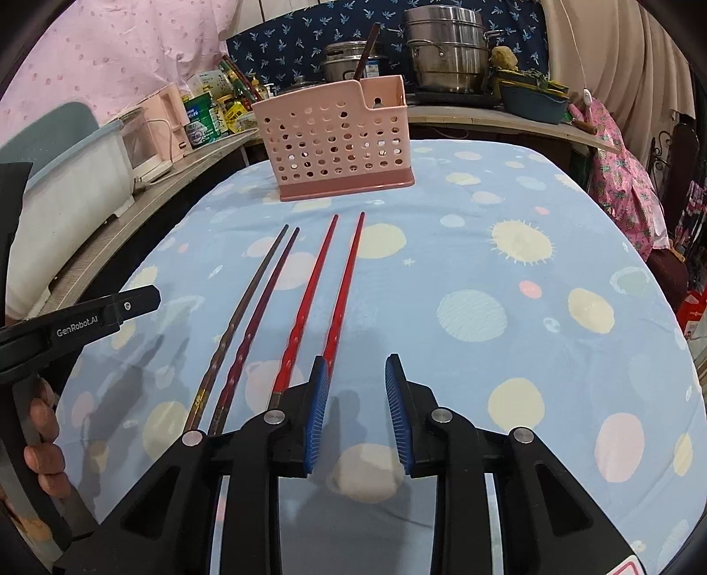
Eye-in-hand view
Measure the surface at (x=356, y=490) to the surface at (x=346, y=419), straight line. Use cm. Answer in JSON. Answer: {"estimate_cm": 4.2}
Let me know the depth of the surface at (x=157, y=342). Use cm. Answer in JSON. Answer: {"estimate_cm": 20.8}
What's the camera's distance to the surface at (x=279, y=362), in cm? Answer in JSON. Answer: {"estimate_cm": 17.5}
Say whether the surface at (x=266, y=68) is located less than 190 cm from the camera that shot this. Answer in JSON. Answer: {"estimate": true}
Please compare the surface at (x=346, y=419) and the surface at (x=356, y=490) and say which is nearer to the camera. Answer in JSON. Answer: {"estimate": "surface at (x=356, y=490)"}
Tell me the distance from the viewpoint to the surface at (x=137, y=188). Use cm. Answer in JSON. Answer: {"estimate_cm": 41.8}
